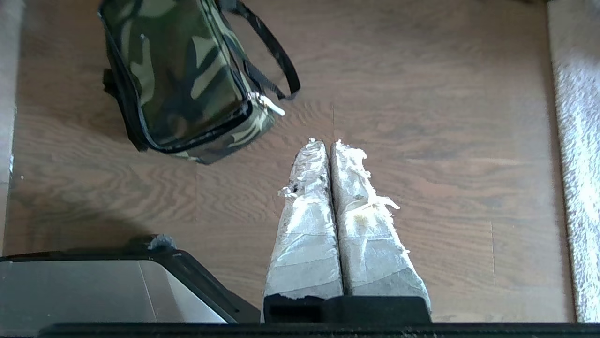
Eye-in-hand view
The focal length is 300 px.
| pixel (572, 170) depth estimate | 604 mm |
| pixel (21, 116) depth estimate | 694 mm |
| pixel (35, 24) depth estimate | 710 mm |
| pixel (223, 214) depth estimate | 645 mm |
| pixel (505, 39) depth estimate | 633 mm |
